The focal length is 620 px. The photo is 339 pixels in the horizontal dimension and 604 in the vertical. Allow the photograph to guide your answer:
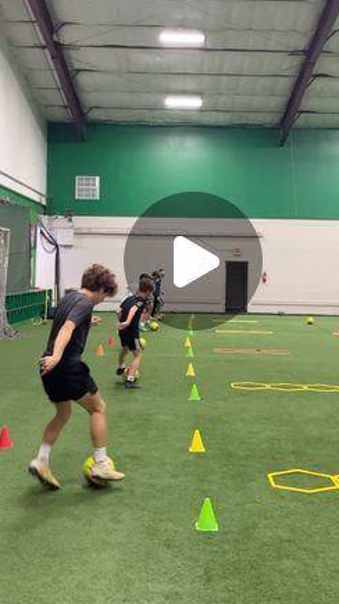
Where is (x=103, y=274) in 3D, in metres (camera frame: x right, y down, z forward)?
(-0.48, -0.20, 4.52)

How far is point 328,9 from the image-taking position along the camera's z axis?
15.2m

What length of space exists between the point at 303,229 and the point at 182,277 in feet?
16.3

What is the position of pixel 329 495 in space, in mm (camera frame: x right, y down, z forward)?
(1182, 1416, 4629)

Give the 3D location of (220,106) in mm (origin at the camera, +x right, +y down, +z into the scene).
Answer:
(1794, -6949, 21565)

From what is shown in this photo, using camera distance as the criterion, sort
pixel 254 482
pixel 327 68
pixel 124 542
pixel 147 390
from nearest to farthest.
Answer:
pixel 124 542 < pixel 254 482 < pixel 147 390 < pixel 327 68

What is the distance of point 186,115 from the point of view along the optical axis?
22.5 meters

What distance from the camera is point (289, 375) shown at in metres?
9.81

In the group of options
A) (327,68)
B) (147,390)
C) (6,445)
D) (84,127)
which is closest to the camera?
(6,445)

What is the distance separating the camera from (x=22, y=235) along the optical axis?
1895 centimetres

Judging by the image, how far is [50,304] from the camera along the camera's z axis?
2130cm

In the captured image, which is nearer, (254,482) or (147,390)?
(254,482)

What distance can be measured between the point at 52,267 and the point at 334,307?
10.6 m

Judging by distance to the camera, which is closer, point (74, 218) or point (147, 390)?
point (147, 390)

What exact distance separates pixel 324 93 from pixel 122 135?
24.9 feet

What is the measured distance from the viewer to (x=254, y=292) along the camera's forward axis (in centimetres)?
2367

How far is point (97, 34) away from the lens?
1722 centimetres

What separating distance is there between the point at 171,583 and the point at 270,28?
52.9 ft

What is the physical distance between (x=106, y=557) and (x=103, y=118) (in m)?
21.0

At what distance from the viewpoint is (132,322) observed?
8508 mm

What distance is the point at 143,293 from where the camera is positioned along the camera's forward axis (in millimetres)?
8295

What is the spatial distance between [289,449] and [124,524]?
2.18 meters

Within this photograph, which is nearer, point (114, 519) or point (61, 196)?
point (114, 519)
